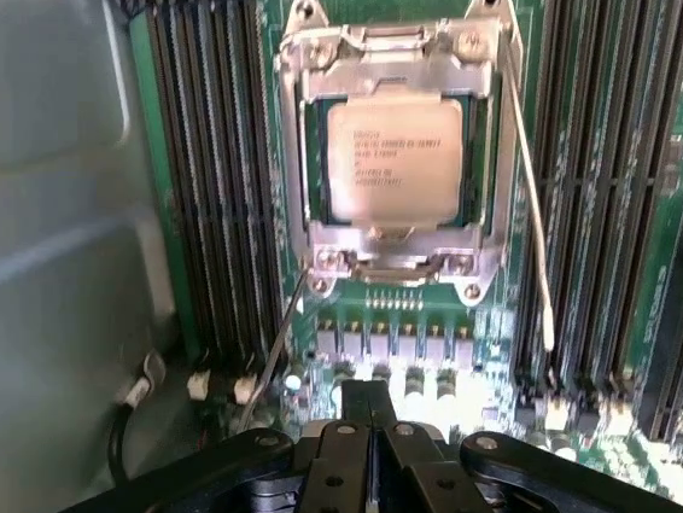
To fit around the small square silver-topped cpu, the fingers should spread 43 mm.
